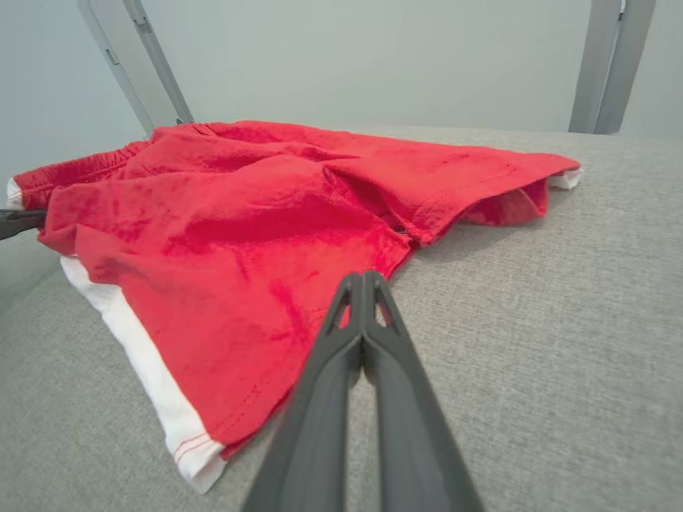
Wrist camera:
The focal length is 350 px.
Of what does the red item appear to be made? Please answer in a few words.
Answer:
Soft woven fabric
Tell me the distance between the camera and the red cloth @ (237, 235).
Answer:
About 22.5 centimetres from the camera.
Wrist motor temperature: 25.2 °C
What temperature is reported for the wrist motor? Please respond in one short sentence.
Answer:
The wrist motor temperature is reported as 25.2 °C.
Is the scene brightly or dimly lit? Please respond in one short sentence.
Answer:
The scene is brightly lit.
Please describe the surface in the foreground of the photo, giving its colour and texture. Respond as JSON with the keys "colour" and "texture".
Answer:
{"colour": "grey", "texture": "speckled"}
